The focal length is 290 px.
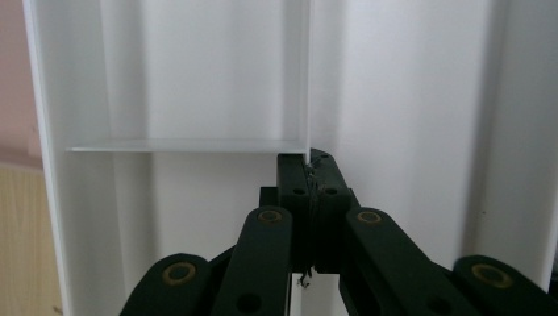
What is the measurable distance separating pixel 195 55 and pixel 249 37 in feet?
0.11

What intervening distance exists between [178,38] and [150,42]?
17 millimetres

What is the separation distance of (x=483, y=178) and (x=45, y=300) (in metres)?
0.42

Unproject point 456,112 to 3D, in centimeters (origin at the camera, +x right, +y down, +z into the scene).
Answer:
(10.4, -2.7, 16.7)

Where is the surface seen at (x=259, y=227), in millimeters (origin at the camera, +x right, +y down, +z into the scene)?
(-5, 17, 70)

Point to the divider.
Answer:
(299, 79)

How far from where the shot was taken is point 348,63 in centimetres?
16.5

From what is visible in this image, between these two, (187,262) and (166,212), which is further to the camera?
(166,212)

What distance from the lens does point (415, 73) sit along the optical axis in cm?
16.5

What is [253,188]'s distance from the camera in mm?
172

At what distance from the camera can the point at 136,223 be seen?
17.7cm

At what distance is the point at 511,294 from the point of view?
2.07 inches

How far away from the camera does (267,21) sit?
16.3cm

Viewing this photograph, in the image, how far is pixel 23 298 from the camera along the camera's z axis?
30.6 cm

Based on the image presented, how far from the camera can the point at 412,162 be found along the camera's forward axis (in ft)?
0.56

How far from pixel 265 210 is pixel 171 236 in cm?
12.6

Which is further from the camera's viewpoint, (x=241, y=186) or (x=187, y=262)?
(x=241, y=186)
